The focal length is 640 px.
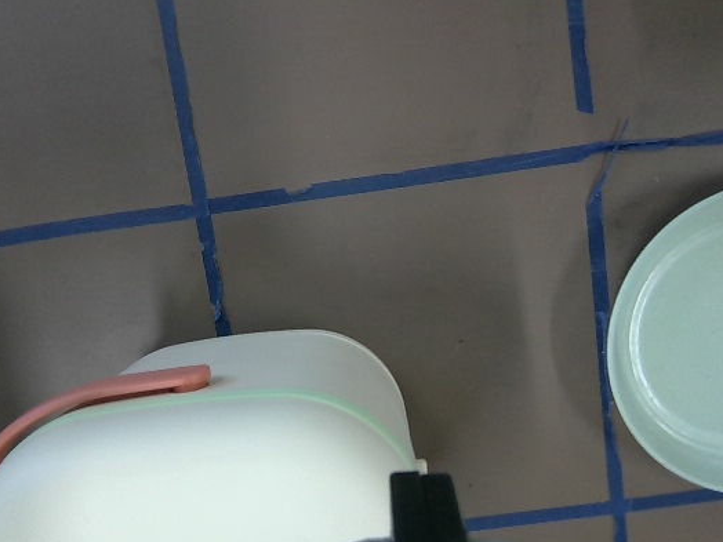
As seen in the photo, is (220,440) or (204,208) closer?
(220,440)

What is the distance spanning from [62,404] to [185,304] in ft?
0.464

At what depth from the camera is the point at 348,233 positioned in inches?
15.81

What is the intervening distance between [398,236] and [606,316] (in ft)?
0.469

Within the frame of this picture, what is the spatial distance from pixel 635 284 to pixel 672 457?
113mm

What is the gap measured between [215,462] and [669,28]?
349 mm

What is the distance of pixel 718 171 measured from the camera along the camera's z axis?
0.387 m

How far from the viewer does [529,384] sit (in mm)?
412

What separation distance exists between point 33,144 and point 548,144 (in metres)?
0.318

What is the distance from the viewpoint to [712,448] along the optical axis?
1.319ft

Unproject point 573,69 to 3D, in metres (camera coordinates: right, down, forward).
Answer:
(0.127, -0.121, 0.381)

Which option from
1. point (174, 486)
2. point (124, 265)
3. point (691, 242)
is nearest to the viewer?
point (174, 486)

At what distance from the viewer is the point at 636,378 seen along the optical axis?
0.394 meters

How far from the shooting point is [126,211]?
405 millimetres

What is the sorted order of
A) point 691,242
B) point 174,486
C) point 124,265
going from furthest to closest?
point 124,265
point 691,242
point 174,486

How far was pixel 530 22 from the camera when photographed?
0.378 meters

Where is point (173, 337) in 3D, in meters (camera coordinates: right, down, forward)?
(-0.122, 0.043, 0.417)

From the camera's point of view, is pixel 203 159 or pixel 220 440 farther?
pixel 203 159

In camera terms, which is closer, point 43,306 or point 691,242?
point 691,242

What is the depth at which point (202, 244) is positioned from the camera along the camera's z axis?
0.406 meters

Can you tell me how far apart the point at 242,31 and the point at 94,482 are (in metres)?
0.266

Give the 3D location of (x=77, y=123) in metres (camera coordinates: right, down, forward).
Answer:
(-0.174, -0.091, 0.398)

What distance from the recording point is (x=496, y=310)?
0.406 meters
